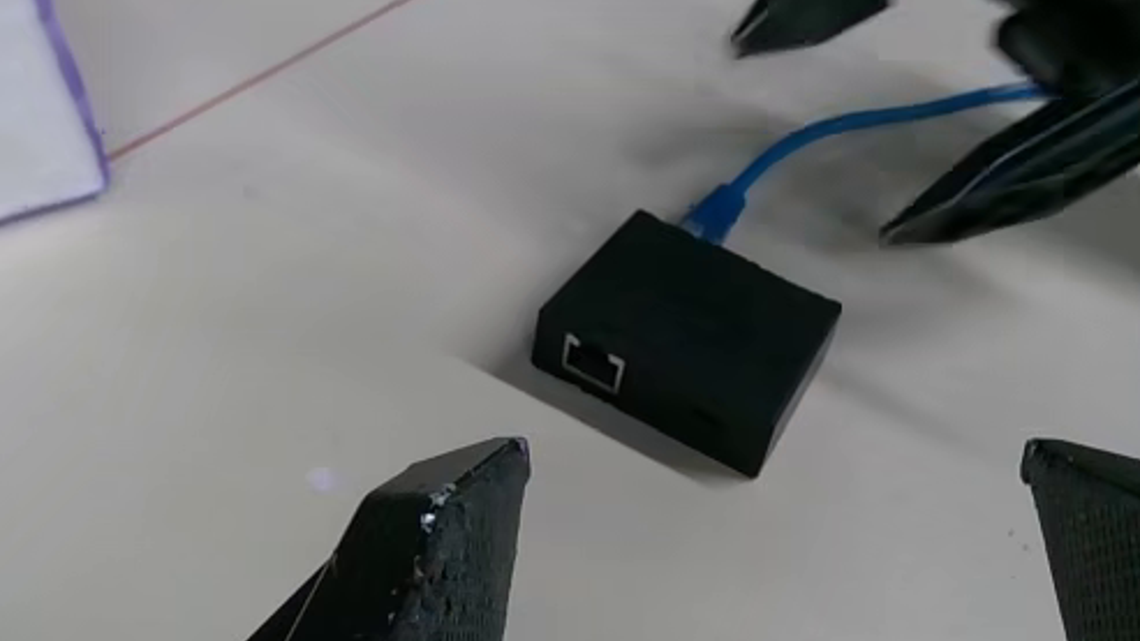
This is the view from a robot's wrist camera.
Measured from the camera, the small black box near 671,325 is 19.3cm away.
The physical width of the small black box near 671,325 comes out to 5.5cm.
